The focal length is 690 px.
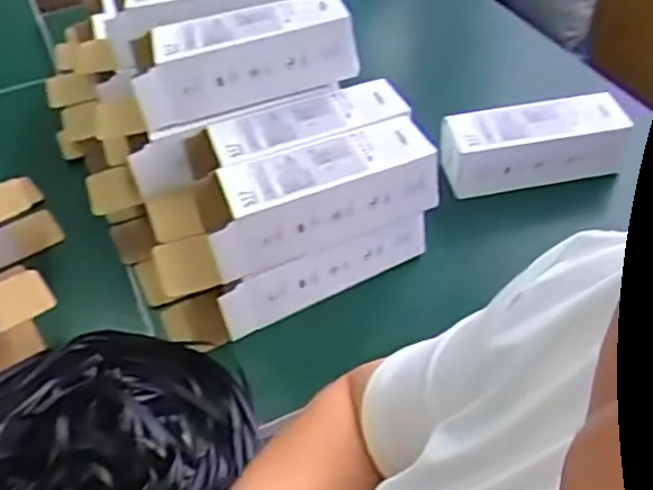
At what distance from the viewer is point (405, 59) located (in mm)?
1194

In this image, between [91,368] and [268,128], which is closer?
[91,368]

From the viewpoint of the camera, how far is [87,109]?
73.1 cm

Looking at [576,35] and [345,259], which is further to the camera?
[576,35]

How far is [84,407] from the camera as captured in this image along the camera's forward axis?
0.495 meters

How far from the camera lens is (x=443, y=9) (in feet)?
3.833

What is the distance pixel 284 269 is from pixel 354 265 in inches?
2.84

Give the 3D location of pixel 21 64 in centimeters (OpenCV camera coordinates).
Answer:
(-48.7, -28.8, 110.4)

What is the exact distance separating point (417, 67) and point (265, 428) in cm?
84.4

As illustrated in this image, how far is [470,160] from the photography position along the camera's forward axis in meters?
0.672

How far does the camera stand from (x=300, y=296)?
2.012ft

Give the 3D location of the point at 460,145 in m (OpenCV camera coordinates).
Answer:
(0.131, -0.098, 0.678)

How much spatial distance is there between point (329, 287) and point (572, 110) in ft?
1.020

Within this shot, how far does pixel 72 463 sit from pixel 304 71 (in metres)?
0.376

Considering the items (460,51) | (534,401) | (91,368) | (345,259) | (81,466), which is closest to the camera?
(534,401)

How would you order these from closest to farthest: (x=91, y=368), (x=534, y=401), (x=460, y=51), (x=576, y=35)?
(x=534, y=401) → (x=91, y=368) → (x=460, y=51) → (x=576, y=35)

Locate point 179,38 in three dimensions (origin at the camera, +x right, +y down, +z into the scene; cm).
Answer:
(-13.0, -18.2, 61.1)

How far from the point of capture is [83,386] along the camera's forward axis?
507mm

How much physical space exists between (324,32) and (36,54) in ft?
2.133

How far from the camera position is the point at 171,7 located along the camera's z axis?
671 millimetres

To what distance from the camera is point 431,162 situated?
57.4 cm

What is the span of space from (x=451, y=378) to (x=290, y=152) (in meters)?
0.313
